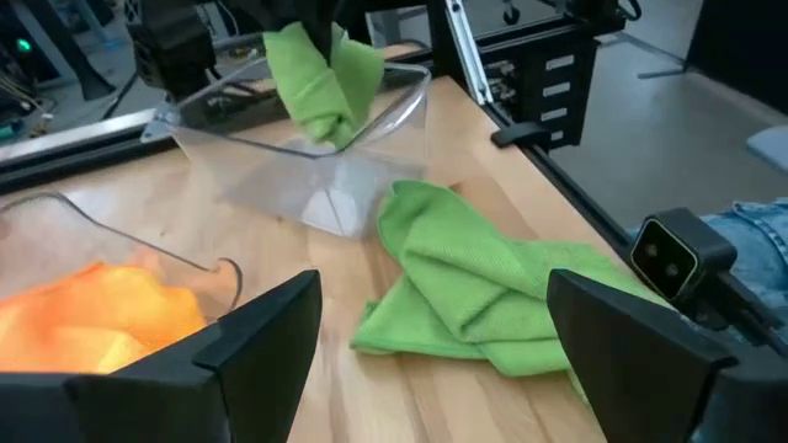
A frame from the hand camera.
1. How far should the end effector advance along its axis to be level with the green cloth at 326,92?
Something like 222mm.
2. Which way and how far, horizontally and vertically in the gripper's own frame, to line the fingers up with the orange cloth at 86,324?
You'd move 196mm left and 81mm down.
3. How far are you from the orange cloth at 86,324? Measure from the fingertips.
237mm away.
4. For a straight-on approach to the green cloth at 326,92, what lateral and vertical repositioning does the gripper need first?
The move is 64mm left and 47mm up.
